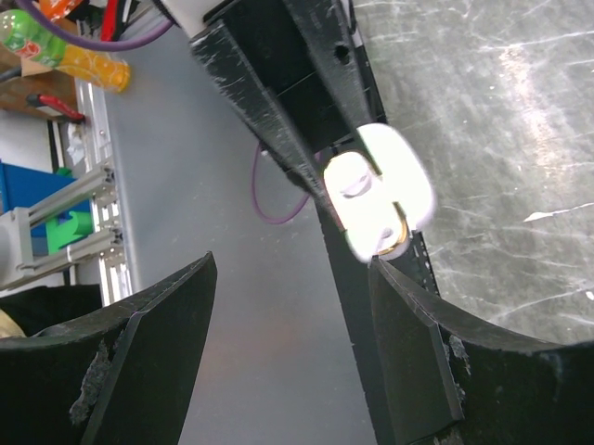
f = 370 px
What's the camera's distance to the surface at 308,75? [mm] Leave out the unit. 203
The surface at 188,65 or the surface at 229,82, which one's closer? surface at 229,82
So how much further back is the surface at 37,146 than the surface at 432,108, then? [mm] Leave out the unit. 1686
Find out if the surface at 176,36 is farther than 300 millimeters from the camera Yes.
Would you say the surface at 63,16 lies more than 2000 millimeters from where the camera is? No.
